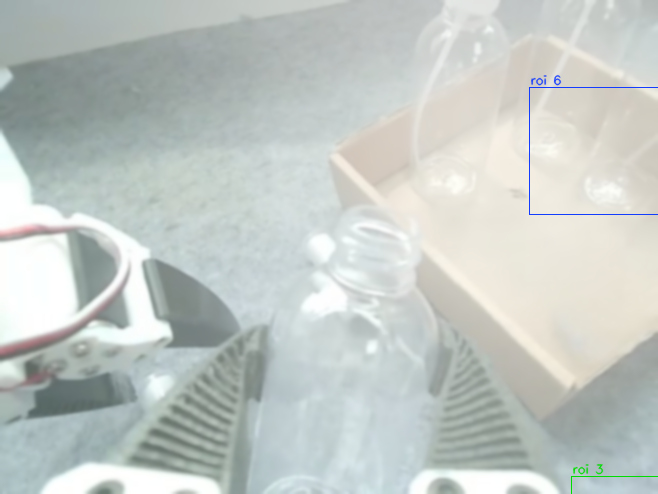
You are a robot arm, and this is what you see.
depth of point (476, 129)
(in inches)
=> 8.9 inches.
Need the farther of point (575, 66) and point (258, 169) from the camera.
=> Point (258, 169).
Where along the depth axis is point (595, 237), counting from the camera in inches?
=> 9.4 inches.
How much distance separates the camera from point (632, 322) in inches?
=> 8.3 inches.
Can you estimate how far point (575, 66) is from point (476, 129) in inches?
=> 2.3 inches.
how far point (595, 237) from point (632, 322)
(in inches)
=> 1.9 inches.
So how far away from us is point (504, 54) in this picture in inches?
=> 7.8 inches.
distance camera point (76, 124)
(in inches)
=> 13.5 inches.
